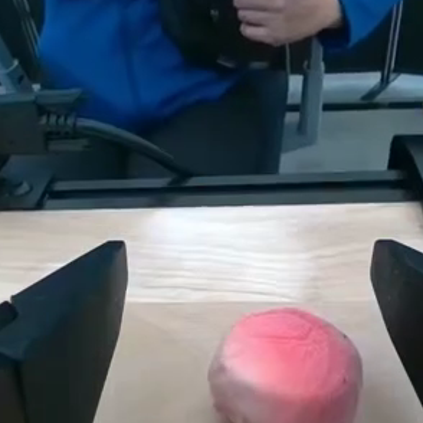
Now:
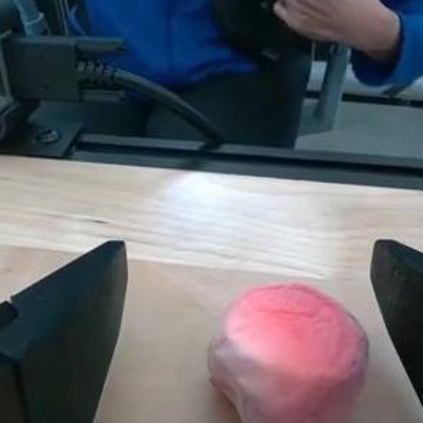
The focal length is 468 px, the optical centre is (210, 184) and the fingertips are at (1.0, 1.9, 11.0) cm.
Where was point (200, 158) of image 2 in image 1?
[170, 194]
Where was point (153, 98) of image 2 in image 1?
[118, 141]
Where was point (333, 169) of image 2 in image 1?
[298, 190]
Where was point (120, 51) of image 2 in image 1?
[79, 100]
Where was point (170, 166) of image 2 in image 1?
[141, 205]
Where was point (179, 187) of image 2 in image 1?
[150, 226]
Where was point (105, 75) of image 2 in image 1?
[67, 125]
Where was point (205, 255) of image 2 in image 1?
[177, 290]
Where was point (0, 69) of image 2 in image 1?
out of view
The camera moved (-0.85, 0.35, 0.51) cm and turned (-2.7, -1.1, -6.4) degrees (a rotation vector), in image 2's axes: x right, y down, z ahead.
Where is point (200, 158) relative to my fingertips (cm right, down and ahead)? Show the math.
In image 1: (170, 194)
Lens distortion: small
Without the rotation = (170, 194) rotated by (2.7, 1.1, 6.4) degrees = (179, 168)
Shift in x = 179 - 200 = -21 px
Pixels from centre = 179 - 210 = -31 px
Depth = (focal length * move right - pixels from centre * move ahead) / shift = (468 * (-0.85) - (-31) * 0.51) / (-21) = (-397.8 - (-15.81)) / (-21) = -381.99 / (-21) = 18.2 cm
Right of the camera = (x - centre x) * depth / focal length = (200 - 210) * 18.2 / 468 = -0.4 cm
Down from the camera = (y - centre y) * depth / focal length = (158 - 184) * 18.2 / 468 = -1.0 cm
Offset = (right, down, depth) - fingertips = (-0.4, -1.0, 18.2) - (1.0, 1.9, 11.0) = (-1.4, -2.9, 7.2) cm
Between the fingers? no
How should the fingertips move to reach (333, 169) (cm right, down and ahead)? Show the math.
In image 1: (298, 190)
Lens distortion: small
Without the rotation = (298, 190) rotated by (2.7, 1.1, 6.4) degrees = (307, 178)
Shift in x = 307 - 333 = -26 px
Pixels from centre = 307 - 210 = 97 px
Depth = (focal length * move right - pixels from centre * move ahead) / shift = (468 * (-0.85) - 97 * 0.51) / (-26) = (-397.8 - 49.47) / (-26) = -447.27 / (-26) = 17.2 cm
Right of the camera = (x - centre x) * depth / focal length = (333 - 210) * 17.2 / 468 = 4.5 cm
Down from the camera = (y - centre y) * depth / focal length = (169 - 184) * 17.2 / 468 = -0.6 cm
Offset = (right, down, depth) - fingertips = (4.5, -0.6, 17.2) - (1.0, 1.9, 11.0) = (3.5, -2.5, 6.2) cm
Between the fingers? no
